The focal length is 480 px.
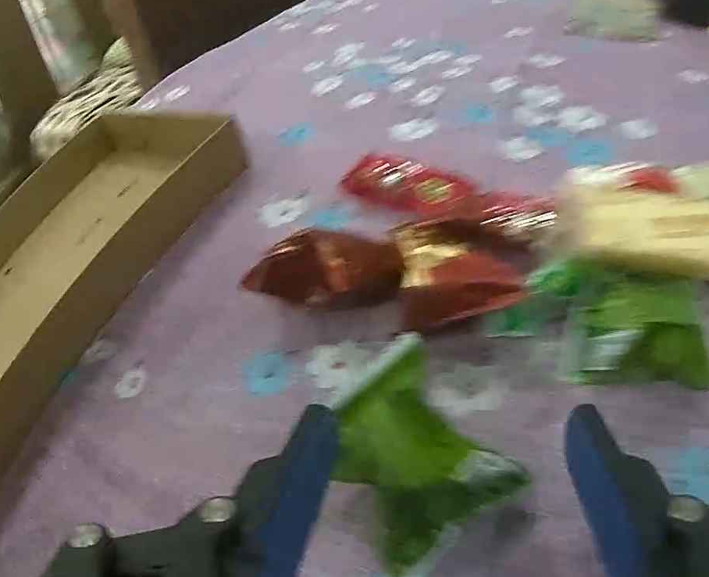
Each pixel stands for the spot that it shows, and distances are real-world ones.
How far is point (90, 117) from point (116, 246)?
2.02 m

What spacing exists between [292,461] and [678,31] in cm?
46.1

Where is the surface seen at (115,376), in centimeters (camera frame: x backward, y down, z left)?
(-21.8, 4.3, 12.2)

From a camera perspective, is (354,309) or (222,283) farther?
(222,283)

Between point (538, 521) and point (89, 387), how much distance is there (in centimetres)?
21.5

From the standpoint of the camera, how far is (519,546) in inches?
4.84

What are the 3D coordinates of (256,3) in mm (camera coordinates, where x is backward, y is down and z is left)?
(-1371, -924, 367)

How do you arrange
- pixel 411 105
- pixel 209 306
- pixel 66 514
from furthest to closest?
pixel 411 105
pixel 209 306
pixel 66 514

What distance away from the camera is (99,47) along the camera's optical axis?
2.70 metres

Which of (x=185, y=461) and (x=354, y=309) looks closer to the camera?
(x=185, y=461)

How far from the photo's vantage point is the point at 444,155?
25.8 cm

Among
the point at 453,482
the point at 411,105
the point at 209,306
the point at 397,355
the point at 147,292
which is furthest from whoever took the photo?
the point at 411,105

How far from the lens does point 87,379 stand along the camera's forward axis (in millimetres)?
222

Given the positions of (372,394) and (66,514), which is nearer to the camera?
(372,394)

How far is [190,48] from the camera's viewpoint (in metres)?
1.28

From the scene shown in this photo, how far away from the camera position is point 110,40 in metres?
2.74

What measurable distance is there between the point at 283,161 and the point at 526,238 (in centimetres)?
17.6

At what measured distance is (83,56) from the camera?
2629 mm

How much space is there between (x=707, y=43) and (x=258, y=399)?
17.41 inches

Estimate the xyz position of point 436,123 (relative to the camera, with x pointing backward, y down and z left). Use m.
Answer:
(-0.281, -0.101, -0.048)

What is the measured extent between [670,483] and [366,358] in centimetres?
12.0

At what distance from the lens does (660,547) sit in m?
0.06

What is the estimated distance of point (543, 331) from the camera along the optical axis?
0.17 m
